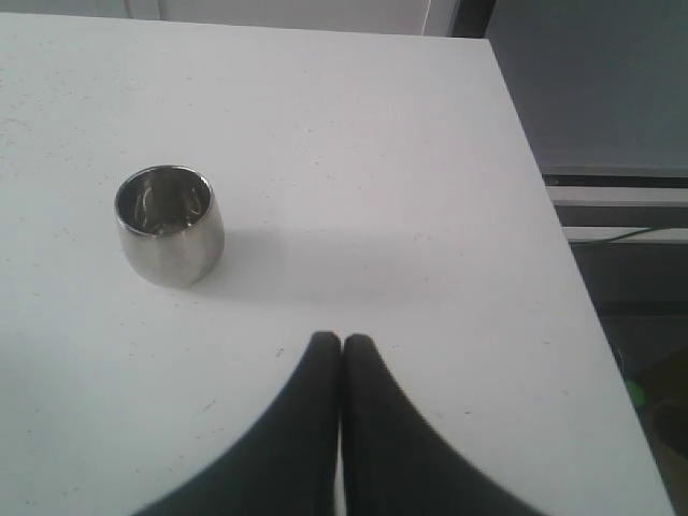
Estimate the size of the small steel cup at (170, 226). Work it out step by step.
Real size ≈ 9.2 cm
Endpoints: (158, 166), (182, 286)
Size in the image = √((182 - 158)² + (286 - 166)²) = 122 px
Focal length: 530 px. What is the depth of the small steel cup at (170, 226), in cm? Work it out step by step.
Depth = focal length · real size / size in the image = 530 · 9.2 / 122 = 40.0 cm
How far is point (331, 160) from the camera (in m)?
0.523
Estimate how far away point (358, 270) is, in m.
0.446
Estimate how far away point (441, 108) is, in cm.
58.7
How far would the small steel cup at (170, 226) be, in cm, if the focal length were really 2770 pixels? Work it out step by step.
Depth = focal length · real size / size in the image = 2770 · 9.2 / 122 = 208.9 cm
